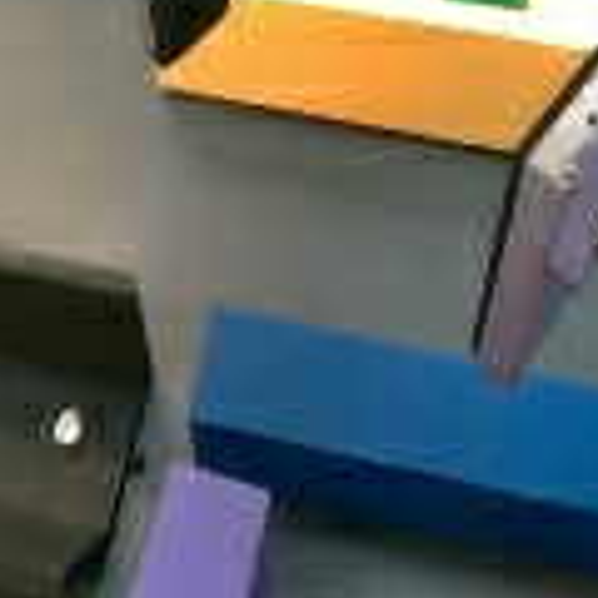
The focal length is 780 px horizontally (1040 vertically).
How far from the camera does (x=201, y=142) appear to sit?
0.379m

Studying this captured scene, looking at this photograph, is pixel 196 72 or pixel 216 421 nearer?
pixel 216 421

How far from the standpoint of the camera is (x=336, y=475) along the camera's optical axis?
272mm

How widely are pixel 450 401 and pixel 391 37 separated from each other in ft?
0.448

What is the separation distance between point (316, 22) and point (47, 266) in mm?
146

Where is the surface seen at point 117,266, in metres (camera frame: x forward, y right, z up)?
(0.344, -0.081, 0.011)

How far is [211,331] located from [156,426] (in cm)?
4.5

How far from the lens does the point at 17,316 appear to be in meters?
0.300

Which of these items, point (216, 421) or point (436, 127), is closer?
point (216, 421)

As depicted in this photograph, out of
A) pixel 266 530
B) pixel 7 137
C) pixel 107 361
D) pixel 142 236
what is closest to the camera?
pixel 266 530

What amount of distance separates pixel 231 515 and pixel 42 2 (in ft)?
0.966

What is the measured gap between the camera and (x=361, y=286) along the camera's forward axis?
0.340 m

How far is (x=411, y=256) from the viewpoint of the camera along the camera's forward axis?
1.143 ft

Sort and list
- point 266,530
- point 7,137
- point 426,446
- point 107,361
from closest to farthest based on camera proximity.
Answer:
point 266,530 → point 426,446 → point 107,361 → point 7,137

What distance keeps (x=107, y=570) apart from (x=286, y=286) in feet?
0.386

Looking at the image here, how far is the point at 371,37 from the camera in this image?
0.349 metres

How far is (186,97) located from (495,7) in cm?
15.3

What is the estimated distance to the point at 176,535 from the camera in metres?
0.215

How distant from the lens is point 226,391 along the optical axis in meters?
0.273

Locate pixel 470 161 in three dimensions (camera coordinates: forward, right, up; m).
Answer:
(0.375, 0.082, 0.049)

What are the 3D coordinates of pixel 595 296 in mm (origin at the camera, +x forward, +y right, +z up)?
(339, 129, 1)

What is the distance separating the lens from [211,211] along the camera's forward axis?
359 mm
